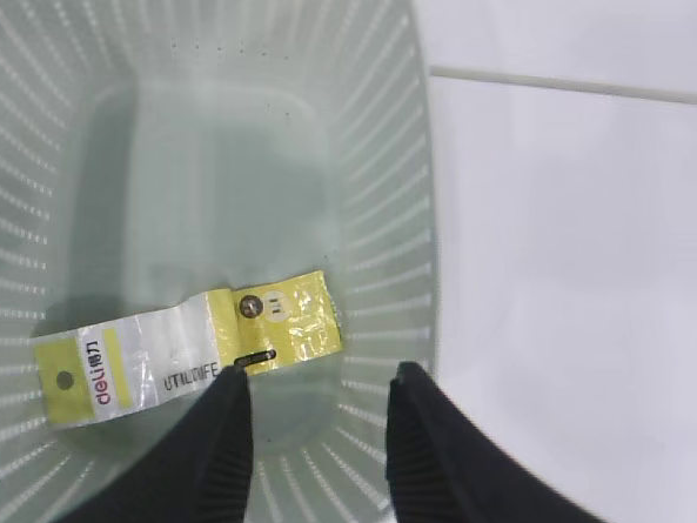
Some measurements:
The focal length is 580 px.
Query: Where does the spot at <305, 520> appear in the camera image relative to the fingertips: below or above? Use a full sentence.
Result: The spot at <305, 520> appears below the fingertips in the camera image.
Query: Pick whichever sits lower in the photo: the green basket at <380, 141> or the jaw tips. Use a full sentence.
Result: In the photo, the jaw tips appear lower than the green basket at <380, 141>.
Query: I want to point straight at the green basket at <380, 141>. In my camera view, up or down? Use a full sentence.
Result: For pointing at the green basket at <380, 141>, the required shift in the wrist image is up.
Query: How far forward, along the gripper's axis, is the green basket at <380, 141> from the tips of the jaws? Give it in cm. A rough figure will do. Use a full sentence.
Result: Along where the gripper points, the separation between its tips and the green basket at <380, 141> is 13 centimetres.
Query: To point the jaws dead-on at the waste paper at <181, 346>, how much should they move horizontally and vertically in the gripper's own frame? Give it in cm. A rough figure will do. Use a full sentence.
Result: The in-plane displacement from the gripper axis to the waste paper at <181, 346> amounts to 5 centimetres left and 6 centimetres down.
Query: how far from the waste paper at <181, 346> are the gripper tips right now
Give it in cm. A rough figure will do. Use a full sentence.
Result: The waste paper at <181, 346> lies roughly 13 centimetres from the fingertips.
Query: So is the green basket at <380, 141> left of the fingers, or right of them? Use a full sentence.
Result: Relative to the gripper, the green basket at <380, 141> is on the right.
